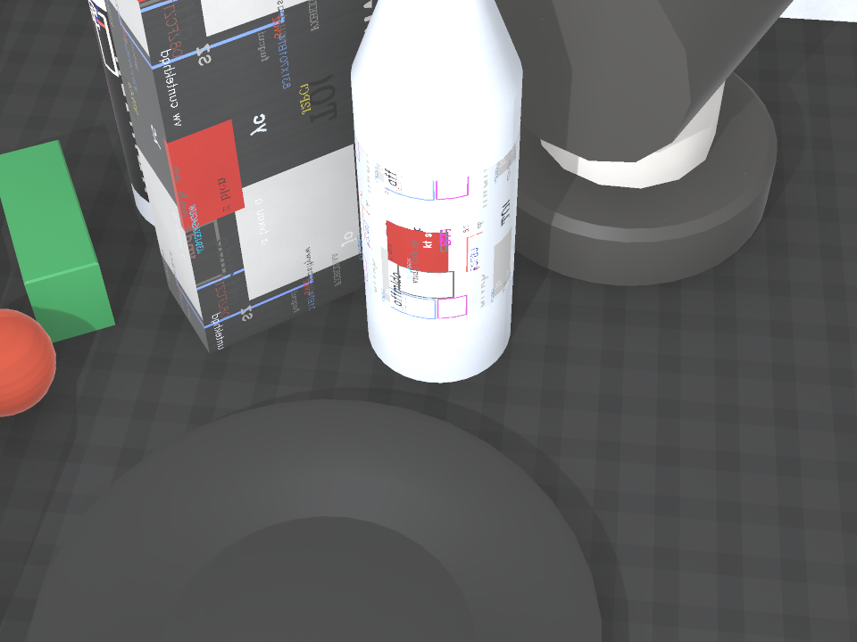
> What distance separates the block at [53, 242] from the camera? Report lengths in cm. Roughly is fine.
60 centimetres
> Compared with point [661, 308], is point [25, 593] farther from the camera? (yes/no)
no
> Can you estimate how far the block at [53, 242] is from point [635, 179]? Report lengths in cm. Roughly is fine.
24 centimetres
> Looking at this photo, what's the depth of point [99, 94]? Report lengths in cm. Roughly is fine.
71 centimetres
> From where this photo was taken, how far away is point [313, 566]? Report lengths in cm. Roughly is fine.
54 centimetres
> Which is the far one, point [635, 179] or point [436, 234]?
point [635, 179]
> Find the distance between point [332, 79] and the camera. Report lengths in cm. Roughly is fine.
54 centimetres
